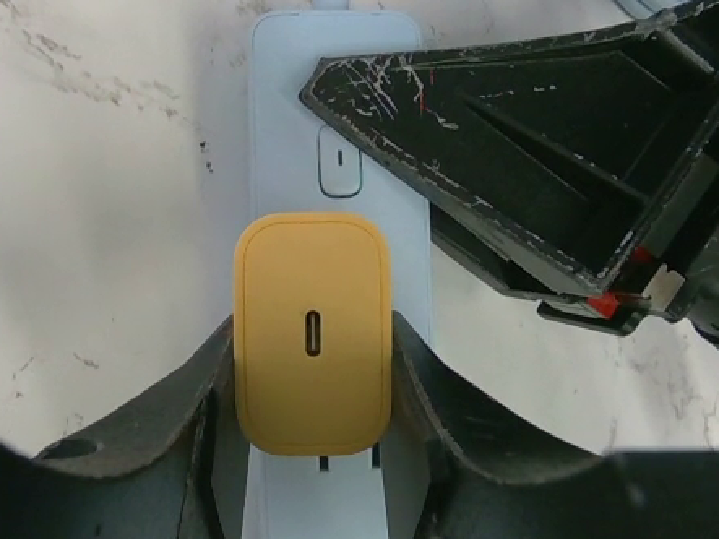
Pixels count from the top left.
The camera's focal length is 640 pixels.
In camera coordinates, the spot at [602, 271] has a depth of 14.1 centimeters.
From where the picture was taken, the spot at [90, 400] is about 15.4 centimeters away.
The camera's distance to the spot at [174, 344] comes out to 16.6 centimeters.
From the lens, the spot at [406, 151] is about 14.9 centimeters away.
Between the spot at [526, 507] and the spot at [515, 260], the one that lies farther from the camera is the spot at [515, 260].
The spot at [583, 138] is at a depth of 15.4 centimeters.
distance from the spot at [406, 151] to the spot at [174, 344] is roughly 7.8 centimeters
